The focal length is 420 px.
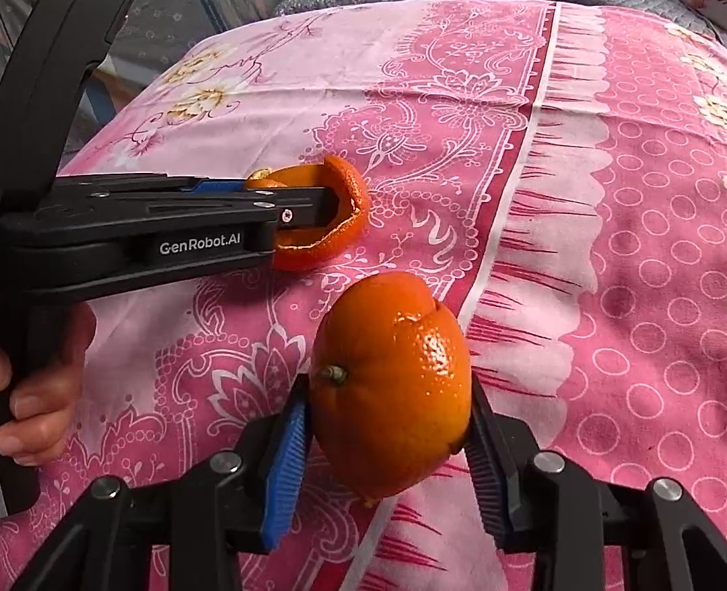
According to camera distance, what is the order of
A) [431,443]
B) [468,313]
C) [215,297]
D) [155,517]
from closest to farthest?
[155,517] → [431,443] → [468,313] → [215,297]

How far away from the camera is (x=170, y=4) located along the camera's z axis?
1388 millimetres

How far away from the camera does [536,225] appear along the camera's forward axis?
17.3 cm

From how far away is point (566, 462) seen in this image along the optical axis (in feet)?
0.246

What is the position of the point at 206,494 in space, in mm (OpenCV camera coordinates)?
(-31, 39, 71)

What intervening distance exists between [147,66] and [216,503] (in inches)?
88.35

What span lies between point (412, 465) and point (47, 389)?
0.422 ft

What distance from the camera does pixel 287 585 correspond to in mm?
111

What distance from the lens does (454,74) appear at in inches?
10.53

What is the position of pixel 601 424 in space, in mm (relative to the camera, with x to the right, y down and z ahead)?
(77, 44, 115)

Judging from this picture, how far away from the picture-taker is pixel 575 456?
0.113 m

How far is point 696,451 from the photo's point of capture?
3.77 inches

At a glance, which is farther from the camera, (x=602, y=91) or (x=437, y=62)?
(x=437, y=62)

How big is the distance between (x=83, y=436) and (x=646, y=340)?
0.254m

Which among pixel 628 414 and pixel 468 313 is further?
pixel 468 313

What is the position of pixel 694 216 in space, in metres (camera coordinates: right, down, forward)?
(0.155, -0.036, 0.146)

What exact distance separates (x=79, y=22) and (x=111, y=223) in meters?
0.058

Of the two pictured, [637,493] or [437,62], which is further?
[437,62]

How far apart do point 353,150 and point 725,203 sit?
0.692ft

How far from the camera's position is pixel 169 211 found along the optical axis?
98 mm

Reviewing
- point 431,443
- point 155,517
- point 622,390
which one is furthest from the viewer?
point 622,390

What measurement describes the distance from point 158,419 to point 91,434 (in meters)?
0.045

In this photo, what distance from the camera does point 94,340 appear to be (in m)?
0.199
